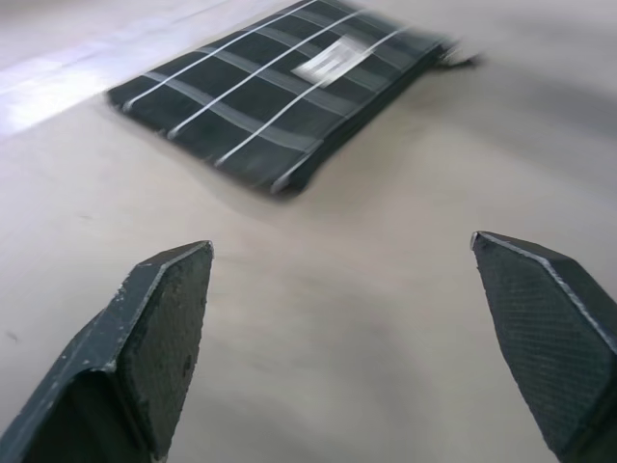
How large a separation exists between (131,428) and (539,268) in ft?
0.25

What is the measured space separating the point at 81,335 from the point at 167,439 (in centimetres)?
2.5

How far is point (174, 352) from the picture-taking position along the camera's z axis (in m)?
0.07

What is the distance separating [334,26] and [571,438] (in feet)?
0.88

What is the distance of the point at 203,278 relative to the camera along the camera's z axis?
0.306ft

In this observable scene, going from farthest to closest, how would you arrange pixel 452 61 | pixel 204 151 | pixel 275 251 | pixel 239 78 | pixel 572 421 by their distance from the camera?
pixel 452 61
pixel 239 78
pixel 204 151
pixel 275 251
pixel 572 421

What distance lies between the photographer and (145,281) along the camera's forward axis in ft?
0.23

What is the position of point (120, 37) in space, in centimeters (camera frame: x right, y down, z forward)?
(-11.6, -12.1, 23.4)

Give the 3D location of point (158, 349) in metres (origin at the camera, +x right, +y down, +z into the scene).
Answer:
(-0.026, 0.020, 0.065)

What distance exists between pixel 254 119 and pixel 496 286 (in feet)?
0.45

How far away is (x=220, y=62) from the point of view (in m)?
0.22

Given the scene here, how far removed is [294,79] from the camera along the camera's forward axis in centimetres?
21.5

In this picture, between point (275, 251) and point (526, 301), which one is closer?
point (526, 301)

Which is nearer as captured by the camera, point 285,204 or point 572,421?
point 572,421

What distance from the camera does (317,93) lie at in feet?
0.68

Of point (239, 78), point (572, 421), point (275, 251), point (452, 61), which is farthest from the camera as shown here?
point (452, 61)

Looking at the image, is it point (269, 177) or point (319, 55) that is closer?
point (269, 177)

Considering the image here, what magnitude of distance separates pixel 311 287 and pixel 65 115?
15.2 cm

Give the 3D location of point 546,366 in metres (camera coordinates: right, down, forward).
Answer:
(0.043, 0.024, 0.069)

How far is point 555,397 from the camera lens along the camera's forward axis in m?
0.07

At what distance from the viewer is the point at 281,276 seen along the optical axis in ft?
0.45

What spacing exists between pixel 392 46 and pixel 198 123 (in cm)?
15.0

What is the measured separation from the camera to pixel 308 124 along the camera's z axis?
0.613ft
